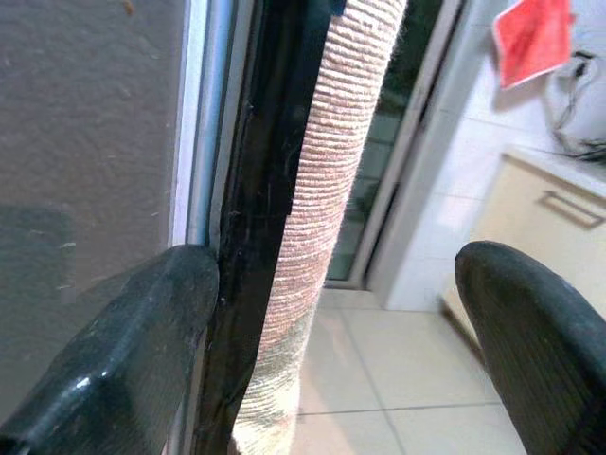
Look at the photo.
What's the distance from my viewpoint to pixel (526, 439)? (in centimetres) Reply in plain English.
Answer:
Pixel (526, 439) has a depth from the camera of 7.2 centimetres.
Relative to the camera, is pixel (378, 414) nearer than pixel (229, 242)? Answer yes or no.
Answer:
No
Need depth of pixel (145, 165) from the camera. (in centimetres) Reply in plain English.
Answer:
Pixel (145, 165) sits 9.1 centimetres from the camera.
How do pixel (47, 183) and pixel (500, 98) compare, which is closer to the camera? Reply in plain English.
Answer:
Of pixel (47, 183) and pixel (500, 98), nearest the camera position is pixel (47, 183).
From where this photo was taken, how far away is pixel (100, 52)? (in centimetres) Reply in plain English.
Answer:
Along the camera's viewing axis, pixel (100, 52) is 7.6 centimetres out.
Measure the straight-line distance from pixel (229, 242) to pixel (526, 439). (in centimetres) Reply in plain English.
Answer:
The distance of pixel (229, 242) from pixel (526, 439) is about 7.3 centimetres.
